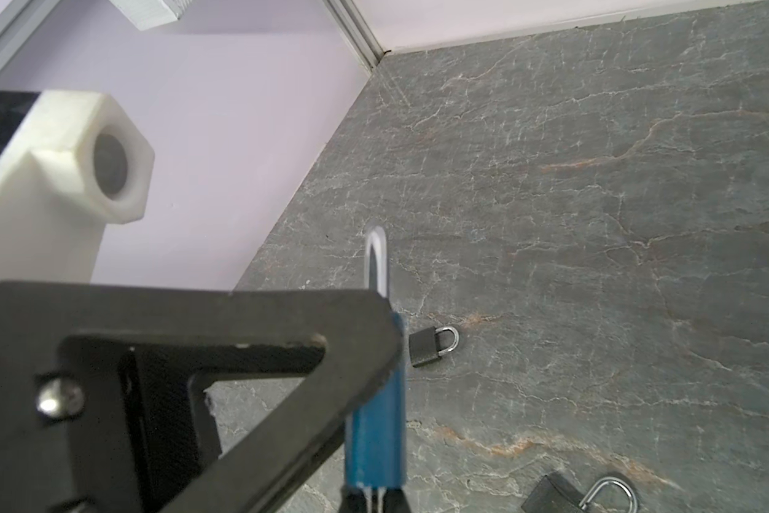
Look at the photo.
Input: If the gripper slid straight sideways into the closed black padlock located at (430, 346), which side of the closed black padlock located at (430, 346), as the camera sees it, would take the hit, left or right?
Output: left
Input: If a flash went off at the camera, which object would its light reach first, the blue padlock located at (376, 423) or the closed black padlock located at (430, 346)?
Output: the blue padlock
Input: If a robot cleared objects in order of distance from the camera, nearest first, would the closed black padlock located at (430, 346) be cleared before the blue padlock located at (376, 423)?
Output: no
